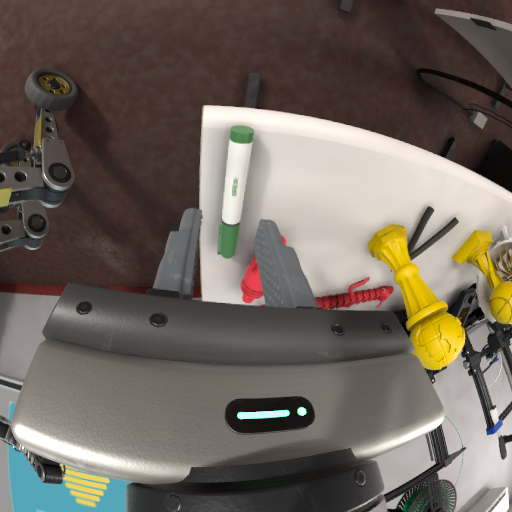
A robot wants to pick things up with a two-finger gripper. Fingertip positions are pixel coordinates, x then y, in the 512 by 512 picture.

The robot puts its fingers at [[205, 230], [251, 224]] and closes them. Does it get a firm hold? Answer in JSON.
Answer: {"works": true}

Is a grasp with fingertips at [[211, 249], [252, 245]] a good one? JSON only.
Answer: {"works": false, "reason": "off_balance"}

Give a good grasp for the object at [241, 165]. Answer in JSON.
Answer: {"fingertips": [[210, 197], [253, 198]]}

